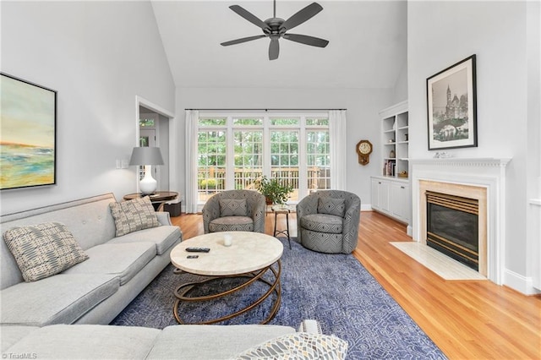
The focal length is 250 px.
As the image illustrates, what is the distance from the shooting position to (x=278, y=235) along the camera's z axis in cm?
434

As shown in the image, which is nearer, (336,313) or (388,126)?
(336,313)

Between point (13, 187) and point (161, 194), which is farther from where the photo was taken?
point (161, 194)

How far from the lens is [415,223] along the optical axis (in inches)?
154

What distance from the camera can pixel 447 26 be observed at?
320 centimetres

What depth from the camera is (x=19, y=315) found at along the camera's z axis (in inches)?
53.5

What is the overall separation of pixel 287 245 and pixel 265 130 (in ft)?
11.0

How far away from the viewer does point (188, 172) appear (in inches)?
242

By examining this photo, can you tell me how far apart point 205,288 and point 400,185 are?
4065 mm

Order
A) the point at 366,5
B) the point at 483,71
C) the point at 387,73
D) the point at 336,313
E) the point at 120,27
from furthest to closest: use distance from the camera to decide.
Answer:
the point at 387,73, the point at 366,5, the point at 120,27, the point at 483,71, the point at 336,313

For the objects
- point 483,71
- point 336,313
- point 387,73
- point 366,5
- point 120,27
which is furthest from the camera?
point 387,73

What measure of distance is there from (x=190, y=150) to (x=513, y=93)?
18.4 feet

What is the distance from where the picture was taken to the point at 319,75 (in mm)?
5938

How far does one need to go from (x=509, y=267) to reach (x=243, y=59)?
5.47m

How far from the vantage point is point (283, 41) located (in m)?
5.09

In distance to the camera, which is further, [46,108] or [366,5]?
[366,5]

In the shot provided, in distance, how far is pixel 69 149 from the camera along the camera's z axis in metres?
2.74

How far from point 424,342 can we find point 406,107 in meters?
4.49

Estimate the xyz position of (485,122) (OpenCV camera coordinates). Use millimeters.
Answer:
(2335, -628, 2752)

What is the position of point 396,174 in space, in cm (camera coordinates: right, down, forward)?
(271, -12, 543)

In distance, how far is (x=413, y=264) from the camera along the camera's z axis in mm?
3020

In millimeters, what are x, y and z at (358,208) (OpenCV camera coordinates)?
(1188, 381, 3410)

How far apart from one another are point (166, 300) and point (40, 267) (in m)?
0.96
